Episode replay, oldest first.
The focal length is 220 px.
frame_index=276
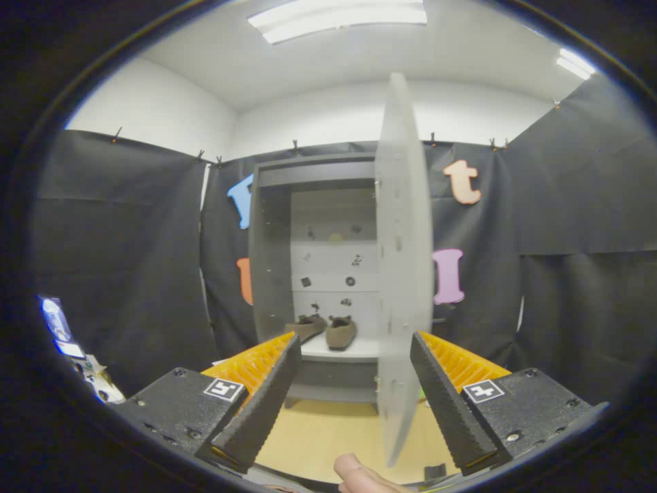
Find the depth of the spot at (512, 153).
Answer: 808 mm
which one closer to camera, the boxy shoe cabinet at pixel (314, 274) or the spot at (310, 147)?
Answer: The boxy shoe cabinet at pixel (314, 274)
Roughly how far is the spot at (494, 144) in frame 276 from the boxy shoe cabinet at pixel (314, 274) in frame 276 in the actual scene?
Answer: 1336 mm
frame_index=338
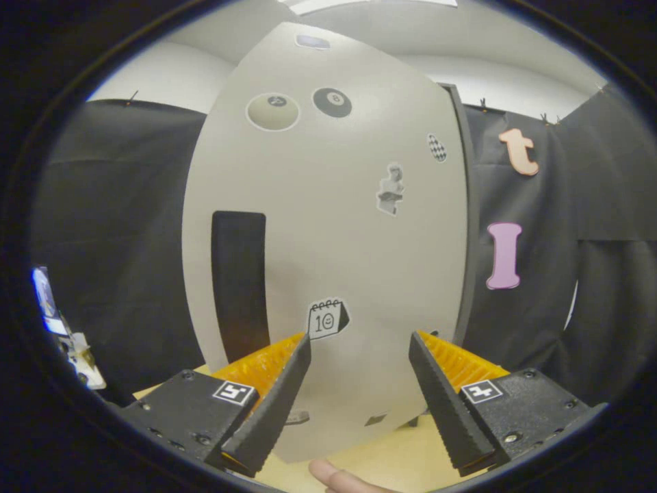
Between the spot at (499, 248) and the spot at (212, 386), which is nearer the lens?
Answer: The spot at (212, 386)
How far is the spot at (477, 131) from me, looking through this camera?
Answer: 723 mm
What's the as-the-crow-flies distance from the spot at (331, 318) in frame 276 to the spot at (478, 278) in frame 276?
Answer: 762 mm
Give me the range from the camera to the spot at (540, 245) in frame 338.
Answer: 632 mm
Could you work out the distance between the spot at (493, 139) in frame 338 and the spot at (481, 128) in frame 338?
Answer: 84 mm
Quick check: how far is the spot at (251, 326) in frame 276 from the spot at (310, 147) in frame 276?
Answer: 1207 mm
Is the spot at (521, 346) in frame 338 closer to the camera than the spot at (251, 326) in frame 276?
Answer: Yes
